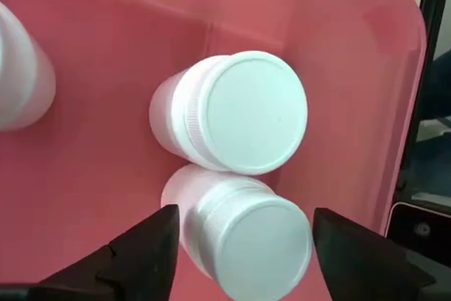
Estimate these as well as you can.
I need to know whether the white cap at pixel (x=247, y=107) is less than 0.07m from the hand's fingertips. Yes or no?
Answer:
yes
